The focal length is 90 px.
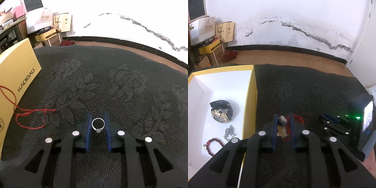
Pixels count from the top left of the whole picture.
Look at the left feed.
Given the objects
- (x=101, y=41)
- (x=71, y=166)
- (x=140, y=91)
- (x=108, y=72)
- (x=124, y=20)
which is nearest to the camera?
(x=71, y=166)

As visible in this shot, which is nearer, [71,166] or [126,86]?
[71,166]

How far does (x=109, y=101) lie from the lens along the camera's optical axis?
0.504ft

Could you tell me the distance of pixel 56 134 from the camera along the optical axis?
12.4cm

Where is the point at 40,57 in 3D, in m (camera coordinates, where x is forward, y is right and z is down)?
(0.280, -0.210, -0.142)

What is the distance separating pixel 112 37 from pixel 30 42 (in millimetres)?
1344

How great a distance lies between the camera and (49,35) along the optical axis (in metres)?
0.939

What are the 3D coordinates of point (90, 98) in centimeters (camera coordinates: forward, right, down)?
(15.9, -0.6, 0.9)

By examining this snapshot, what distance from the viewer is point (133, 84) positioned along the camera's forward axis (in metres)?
0.172

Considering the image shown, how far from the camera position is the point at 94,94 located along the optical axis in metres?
0.164

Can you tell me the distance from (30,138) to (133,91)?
0.218 meters

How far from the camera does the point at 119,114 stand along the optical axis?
138 mm

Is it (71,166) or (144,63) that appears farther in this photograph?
(144,63)

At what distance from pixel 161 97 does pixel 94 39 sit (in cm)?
146.8

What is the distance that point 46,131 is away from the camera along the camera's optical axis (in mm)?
126

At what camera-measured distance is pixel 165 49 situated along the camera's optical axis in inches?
36.46

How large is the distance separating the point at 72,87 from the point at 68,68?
6.8cm
